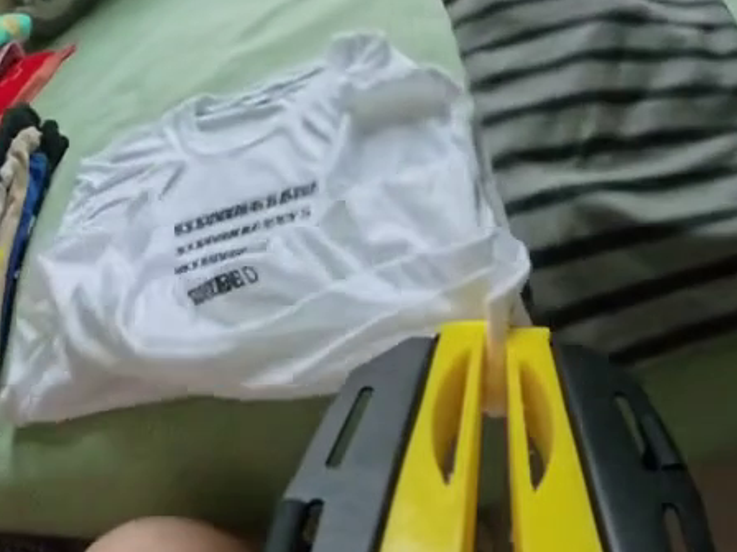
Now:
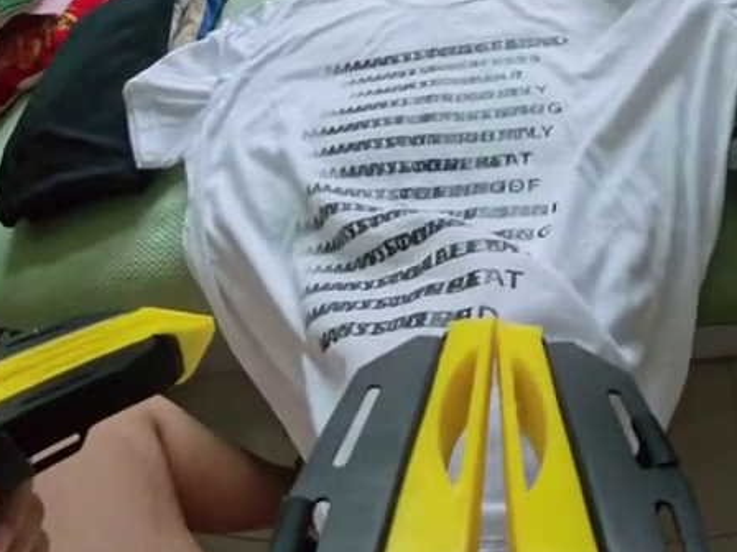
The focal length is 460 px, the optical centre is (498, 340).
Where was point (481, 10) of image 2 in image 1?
[263, 154]
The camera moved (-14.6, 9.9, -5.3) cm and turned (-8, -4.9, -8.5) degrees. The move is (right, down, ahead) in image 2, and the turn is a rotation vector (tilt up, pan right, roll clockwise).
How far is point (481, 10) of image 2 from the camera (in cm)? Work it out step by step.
In image 1: (263, 154)
Lens distortion: too large to triangulate
Depth ≈ 43.7 cm
